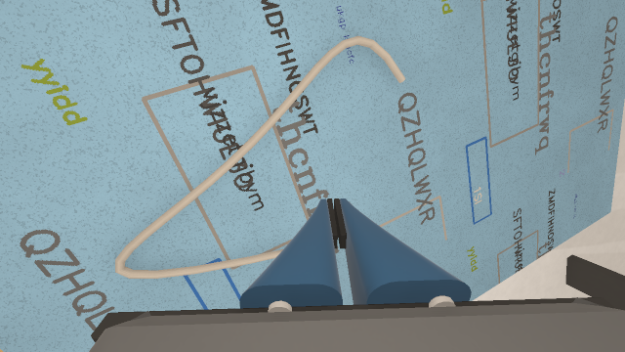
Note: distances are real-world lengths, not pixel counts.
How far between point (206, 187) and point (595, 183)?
16.31 inches

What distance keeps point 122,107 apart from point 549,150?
1.158ft

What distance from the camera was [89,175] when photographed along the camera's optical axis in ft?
0.405

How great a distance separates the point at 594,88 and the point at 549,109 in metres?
0.065

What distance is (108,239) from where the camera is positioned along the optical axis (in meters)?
0.133

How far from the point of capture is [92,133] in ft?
0.393

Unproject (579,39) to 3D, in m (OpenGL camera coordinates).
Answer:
(0.241, 0.123, -0.213)

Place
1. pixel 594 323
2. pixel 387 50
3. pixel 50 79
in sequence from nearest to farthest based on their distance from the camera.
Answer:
1. pixel 594 323
2. pixel 50 79
3. pixel 387 50

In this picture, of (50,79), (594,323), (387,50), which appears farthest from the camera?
(387,50)

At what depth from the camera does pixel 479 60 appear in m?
0.184

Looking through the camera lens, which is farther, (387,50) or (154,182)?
(387,50)

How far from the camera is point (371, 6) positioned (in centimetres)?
14.9

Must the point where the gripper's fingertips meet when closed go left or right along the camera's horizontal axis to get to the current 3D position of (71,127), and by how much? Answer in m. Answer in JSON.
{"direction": "left", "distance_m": 0.129}

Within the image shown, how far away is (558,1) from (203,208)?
1.051 ft

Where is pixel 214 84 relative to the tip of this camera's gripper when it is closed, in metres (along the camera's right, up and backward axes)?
(-0.065, 0.065, -0.020)

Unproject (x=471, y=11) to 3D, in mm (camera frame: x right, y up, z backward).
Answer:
(116, 120, -172)

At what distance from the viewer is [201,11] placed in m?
0.122

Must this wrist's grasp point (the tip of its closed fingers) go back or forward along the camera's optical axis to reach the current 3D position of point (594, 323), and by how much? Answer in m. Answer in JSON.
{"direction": "back", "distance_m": 0.072}

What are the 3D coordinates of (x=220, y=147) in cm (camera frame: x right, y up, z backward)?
(-5.5, 1.7, -14.0)

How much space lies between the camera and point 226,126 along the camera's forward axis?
0.138 meters

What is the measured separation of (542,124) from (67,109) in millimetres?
355

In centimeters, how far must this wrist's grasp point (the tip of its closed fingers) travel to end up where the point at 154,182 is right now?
10.2

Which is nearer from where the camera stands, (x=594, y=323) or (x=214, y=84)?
(x=594, y=323)

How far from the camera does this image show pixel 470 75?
0.605ft

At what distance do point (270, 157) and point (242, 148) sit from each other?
19 millimetres

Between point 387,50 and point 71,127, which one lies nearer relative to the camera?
point 71,127

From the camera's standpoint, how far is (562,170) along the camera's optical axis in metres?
0.249
